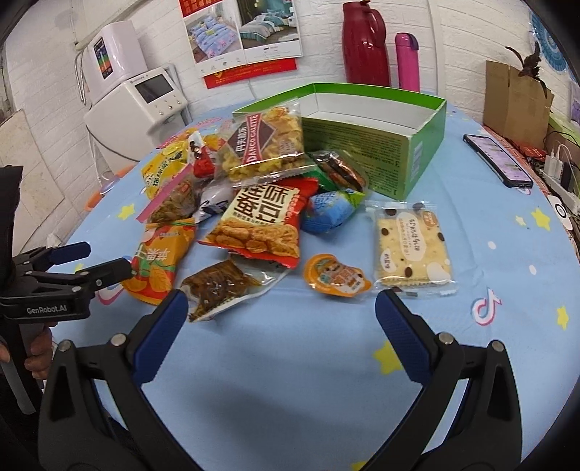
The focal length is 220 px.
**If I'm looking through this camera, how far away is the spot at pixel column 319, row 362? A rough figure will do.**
5 in

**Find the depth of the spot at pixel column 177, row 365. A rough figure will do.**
5 in

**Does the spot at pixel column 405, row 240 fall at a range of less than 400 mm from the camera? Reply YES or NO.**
YES

